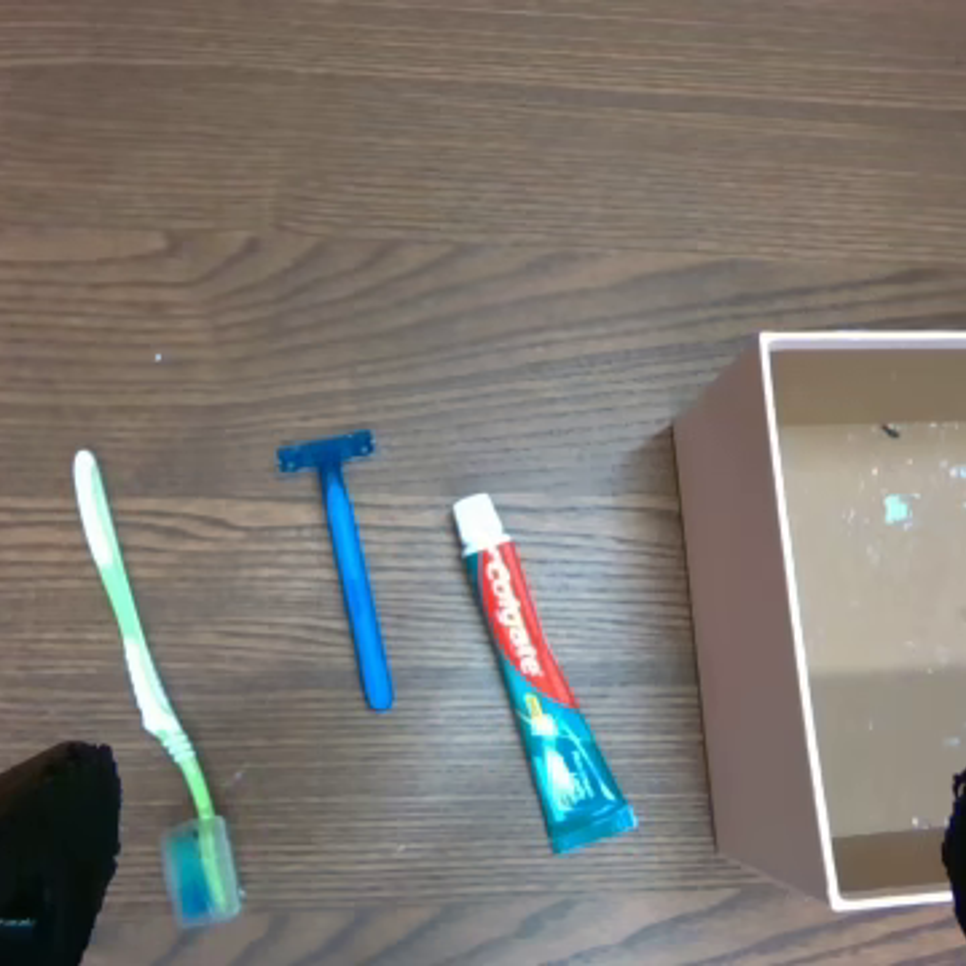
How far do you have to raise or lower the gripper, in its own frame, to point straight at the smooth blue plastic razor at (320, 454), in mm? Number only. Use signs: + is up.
-76

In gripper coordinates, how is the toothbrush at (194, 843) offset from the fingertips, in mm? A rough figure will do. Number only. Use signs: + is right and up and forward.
[-123, -187, 157]

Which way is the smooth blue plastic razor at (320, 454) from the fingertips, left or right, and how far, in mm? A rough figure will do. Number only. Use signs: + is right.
-86

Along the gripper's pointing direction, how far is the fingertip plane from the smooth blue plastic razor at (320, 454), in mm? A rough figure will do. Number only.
260

